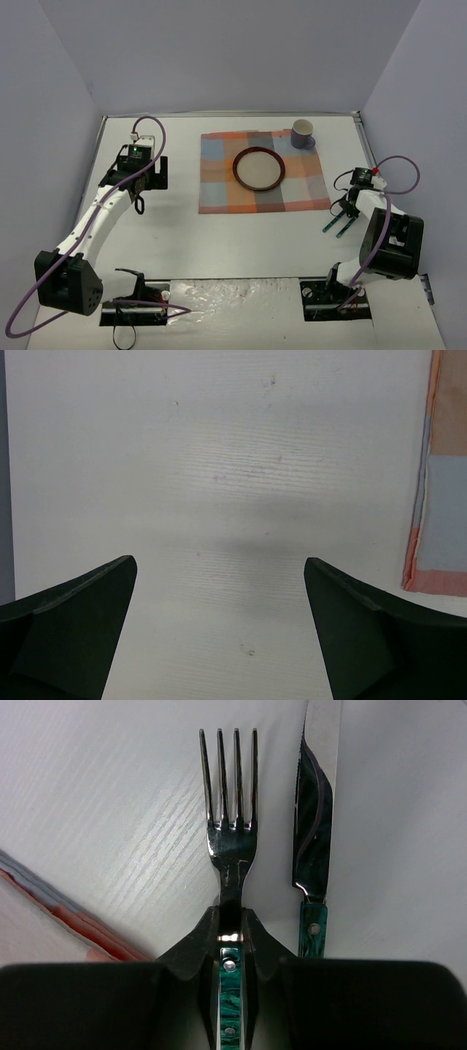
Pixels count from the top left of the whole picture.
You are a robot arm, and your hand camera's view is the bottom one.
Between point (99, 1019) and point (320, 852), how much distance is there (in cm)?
11.8

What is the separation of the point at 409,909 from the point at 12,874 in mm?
204

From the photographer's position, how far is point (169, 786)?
13.2 cm

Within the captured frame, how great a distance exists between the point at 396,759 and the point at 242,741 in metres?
0.066

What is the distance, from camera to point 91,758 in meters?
0.130

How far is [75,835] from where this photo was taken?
0.465ft

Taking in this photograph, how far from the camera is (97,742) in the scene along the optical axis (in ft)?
0.420

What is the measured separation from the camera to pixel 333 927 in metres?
0.147

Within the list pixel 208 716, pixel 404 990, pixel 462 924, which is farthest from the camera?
pixel 462 924

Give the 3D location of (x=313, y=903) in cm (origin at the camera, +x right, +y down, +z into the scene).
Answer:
(4.0, 1.4, 13.9)

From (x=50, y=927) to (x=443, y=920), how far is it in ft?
0.658

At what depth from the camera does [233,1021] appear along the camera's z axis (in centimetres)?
13.8

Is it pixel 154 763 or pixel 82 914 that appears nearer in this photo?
pixel 154 763

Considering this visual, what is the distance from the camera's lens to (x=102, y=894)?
151 millimetres

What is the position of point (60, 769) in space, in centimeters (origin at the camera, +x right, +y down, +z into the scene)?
(-7.9, -4.9, 13.3)

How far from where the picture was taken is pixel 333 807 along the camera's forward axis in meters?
0.129

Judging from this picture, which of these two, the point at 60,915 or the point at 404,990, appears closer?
the point at 404,990
